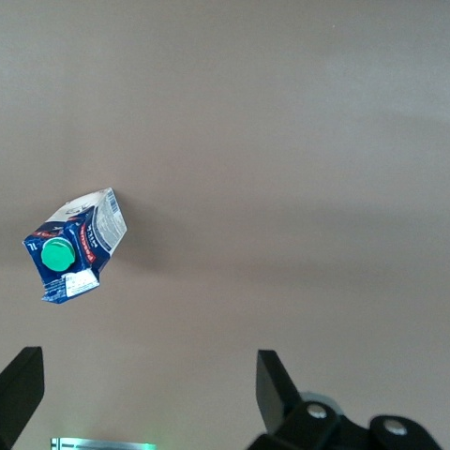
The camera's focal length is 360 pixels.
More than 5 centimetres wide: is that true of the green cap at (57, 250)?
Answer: no
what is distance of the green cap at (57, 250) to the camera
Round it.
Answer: around 36 centimetres
